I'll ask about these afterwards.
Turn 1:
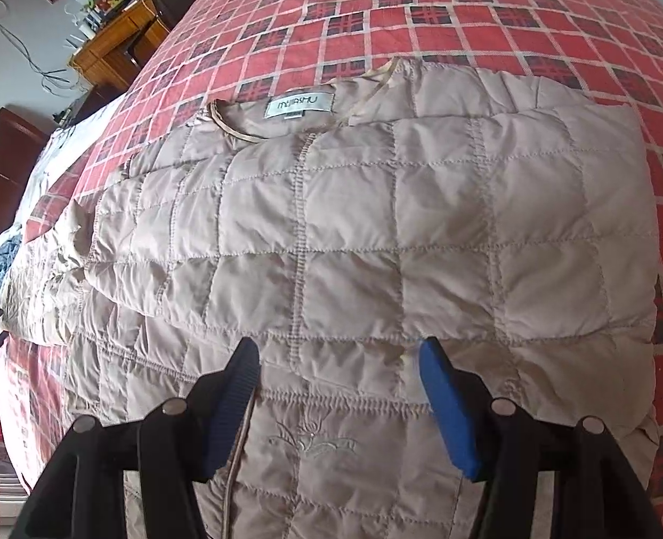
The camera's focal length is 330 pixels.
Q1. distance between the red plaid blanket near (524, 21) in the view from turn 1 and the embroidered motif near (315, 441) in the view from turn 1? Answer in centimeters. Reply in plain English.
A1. The distance is about 40.9 cm.

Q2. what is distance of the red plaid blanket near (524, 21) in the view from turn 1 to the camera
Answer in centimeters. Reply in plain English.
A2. Close to 21.8 cm.

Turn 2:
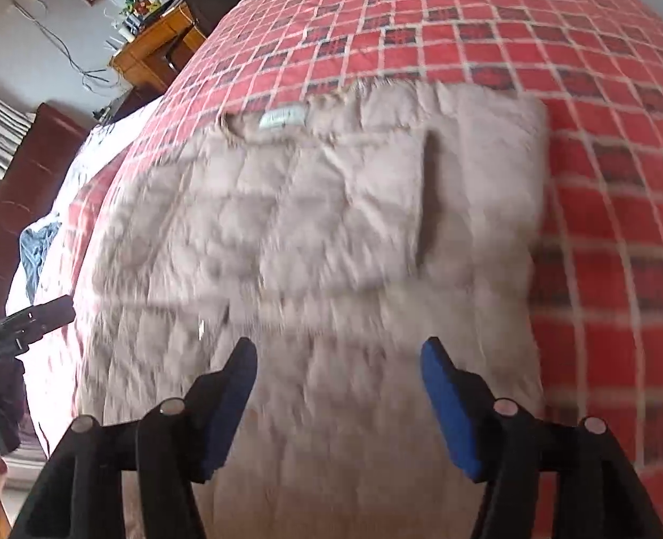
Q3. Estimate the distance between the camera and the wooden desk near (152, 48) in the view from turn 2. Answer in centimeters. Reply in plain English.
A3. The wooden desk near (152, 48) in the view from turn 2 sits about 191.8 cm away.

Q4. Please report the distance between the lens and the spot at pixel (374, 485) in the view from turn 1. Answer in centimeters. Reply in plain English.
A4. Approximately 13.8 cm.

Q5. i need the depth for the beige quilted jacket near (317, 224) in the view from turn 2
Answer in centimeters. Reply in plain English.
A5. That's 26.1 cm.

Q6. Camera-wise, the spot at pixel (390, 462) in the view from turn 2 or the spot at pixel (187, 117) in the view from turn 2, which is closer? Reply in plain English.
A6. The spot at pixel (390, 462) in the view from turn 2, by the look of it.

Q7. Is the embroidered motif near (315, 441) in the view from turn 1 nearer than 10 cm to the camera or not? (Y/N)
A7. N

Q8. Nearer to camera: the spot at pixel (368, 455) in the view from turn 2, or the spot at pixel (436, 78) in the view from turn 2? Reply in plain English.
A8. The spot at pixel (368, 455) in the view from turn 2 is in front.

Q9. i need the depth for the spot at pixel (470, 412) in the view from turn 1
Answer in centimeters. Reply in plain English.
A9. 7.4 cm from the camera.

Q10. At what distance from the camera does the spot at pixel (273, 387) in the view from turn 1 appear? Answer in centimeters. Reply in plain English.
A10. Looks like 17.6 cm.

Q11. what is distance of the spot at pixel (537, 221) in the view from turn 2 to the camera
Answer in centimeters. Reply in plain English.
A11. 18.1 cm from the camera.

